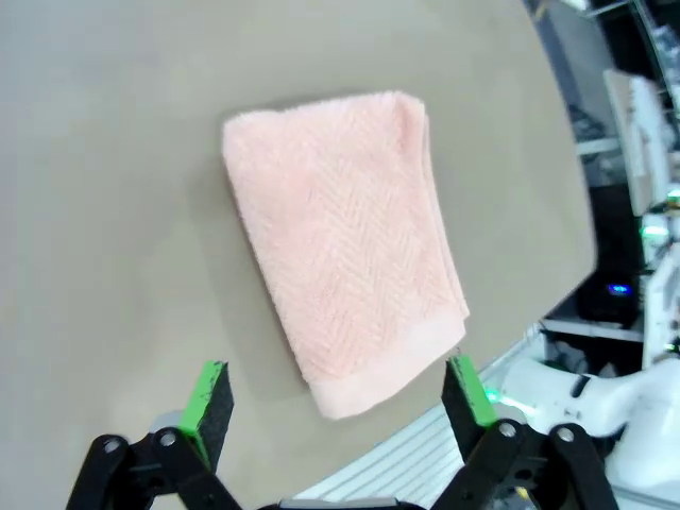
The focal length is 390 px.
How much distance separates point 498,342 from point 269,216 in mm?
391

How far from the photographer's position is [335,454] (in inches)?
14.83

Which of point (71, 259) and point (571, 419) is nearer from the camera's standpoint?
point (71, 259)

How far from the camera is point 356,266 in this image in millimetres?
316

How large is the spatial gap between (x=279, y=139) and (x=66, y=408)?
0.937 ft

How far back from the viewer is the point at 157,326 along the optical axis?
293mm

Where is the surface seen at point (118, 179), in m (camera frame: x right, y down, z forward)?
(-0.182, -0.068, 0.277)

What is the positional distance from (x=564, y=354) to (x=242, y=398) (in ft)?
7.453

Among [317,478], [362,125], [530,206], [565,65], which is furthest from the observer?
[565,65]

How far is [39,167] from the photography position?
24.1 centimetres

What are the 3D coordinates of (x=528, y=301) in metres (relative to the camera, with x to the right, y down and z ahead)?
(0.296, 0.062, 0.553)

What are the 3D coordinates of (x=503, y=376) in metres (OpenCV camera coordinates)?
(0.339, 0.239, 0.727)

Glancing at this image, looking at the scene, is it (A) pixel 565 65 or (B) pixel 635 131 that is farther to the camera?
(A) pixel 565 65

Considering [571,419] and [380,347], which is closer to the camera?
[380,347]

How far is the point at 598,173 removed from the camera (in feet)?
4.844

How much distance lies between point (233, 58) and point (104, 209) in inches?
7.25

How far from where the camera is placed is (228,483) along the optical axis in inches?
12.50

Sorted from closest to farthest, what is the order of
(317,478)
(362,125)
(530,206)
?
(362,125) < (317,478) < (530,206)

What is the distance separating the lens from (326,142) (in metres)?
0.303

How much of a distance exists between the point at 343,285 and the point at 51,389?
264 millimetres

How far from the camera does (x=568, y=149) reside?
2.113 feet

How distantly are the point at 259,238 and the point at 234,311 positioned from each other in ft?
0.248

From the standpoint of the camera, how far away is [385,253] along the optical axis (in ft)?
1.102
